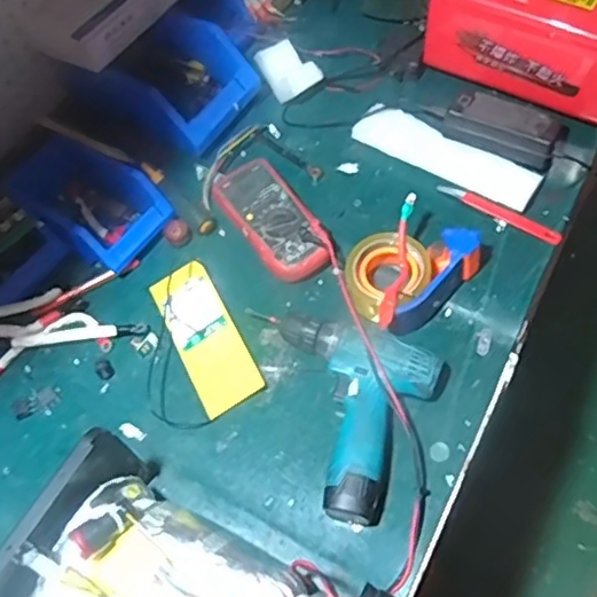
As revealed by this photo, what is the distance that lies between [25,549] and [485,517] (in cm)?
104.4

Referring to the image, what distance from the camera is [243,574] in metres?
0.58

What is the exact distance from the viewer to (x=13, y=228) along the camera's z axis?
804mm

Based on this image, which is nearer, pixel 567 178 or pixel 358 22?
pixel 567 178

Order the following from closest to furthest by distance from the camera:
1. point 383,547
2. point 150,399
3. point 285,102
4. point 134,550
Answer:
point 134,550 < point 383,547 < point 150,399 < point 285,102

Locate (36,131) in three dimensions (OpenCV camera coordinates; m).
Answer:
(-0.375, -0.241, 0.973)

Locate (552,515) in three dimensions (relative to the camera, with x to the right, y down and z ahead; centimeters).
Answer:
(52.1, 44.0, 139.9)

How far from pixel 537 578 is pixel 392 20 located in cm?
108.4

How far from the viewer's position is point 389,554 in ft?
2.22

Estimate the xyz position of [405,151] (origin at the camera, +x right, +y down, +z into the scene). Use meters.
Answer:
(0.148, -0.203, 0.916)

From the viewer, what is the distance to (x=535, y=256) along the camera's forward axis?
32.65 inches

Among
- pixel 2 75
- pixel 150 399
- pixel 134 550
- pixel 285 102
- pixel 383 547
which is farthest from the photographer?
pixel 285 102

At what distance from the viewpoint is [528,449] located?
1461 mm

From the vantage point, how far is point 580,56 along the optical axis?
34.20 inches

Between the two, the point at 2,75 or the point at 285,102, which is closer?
the point at 2,75

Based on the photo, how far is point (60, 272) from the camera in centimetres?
84.6

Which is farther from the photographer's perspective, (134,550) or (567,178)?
(567,178)

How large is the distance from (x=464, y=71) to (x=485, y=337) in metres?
0.42

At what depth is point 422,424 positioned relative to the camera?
29.25 inches

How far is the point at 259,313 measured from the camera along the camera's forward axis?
0.83m

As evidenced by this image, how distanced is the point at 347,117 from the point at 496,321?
0.38 m

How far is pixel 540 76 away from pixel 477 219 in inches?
8.92

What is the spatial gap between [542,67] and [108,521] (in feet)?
2.48
